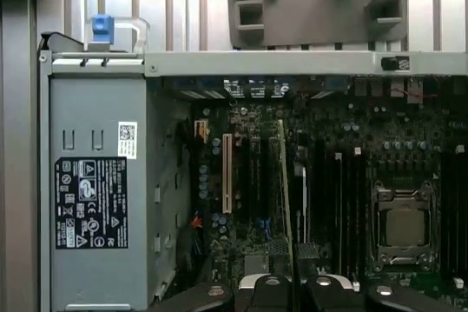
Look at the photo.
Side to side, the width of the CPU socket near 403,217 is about 7.7 centimeters.
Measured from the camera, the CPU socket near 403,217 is 38.3 centimeters away.
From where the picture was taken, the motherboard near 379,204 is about 38.3 centimeters away.
